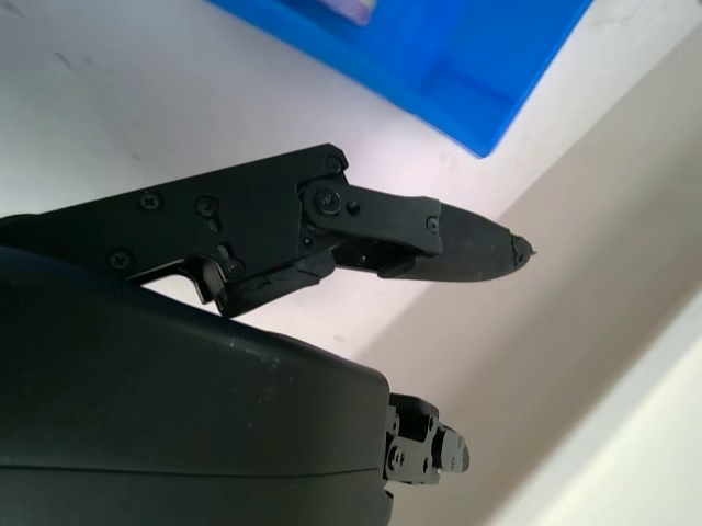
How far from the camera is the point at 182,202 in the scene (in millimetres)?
74

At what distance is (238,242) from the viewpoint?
0.254 feet

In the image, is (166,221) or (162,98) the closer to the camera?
(166,221)

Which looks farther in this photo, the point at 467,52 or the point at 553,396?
the point at 553,396

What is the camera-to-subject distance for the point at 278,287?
83mm

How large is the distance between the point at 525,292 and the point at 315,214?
523 mm

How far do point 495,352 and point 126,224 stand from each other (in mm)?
535

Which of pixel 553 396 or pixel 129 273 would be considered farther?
pixel 553 396

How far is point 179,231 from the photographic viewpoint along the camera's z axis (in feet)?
0.238

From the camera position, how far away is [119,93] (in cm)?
19.0

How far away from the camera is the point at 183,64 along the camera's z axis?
7.93 inches

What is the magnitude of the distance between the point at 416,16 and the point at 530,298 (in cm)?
38.8

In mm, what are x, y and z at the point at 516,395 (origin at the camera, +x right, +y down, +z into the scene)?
(193, 162, 532)

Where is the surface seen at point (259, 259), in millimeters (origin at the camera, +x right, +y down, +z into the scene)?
(-18, -1, 79)

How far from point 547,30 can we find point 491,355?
38.5cm

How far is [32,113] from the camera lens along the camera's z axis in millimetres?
173

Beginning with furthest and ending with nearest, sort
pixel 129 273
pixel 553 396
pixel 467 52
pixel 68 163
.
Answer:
pixel 553 396 → pixel 467 52 → pixel 68 163 → pixel 129 273

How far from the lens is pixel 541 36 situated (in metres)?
0.275

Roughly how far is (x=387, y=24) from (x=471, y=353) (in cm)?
40.3

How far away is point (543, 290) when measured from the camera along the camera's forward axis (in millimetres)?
556

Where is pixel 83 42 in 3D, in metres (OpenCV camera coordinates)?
(-0.111, -0.089, 0.171)

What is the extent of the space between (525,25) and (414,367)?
39.9 centimetres

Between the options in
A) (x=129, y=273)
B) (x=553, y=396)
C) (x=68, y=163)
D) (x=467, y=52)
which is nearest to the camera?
(x=129, y=273)
